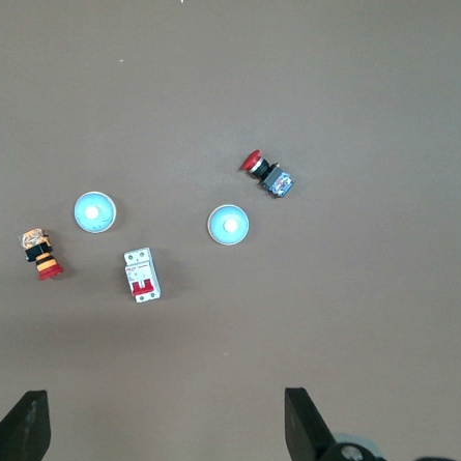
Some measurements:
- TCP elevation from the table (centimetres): 48
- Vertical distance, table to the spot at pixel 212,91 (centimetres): 0
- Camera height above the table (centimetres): 64
